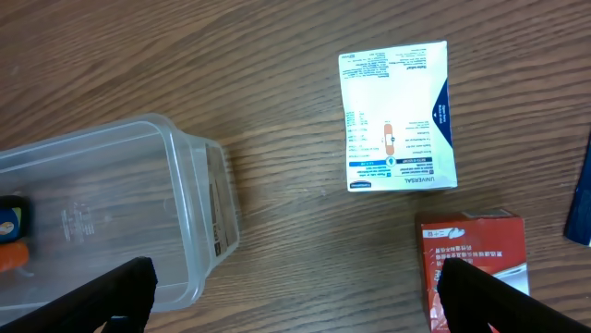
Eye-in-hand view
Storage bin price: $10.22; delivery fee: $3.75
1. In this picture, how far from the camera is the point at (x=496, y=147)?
Around 24.5 centimeters
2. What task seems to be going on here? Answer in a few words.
Possibly sorting items into a bin
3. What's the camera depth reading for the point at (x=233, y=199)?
Around 29.4 centimeters
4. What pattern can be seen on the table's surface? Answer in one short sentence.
The table has a streaky brown wood grain.
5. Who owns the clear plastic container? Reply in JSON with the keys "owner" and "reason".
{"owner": null, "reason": "The photo doesn't show who owns the container."}
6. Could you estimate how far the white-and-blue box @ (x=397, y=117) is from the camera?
Around 22.6 centimeters
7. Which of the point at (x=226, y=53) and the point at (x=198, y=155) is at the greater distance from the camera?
The point at (x=226, y=53)
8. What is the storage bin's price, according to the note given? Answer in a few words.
$10.22
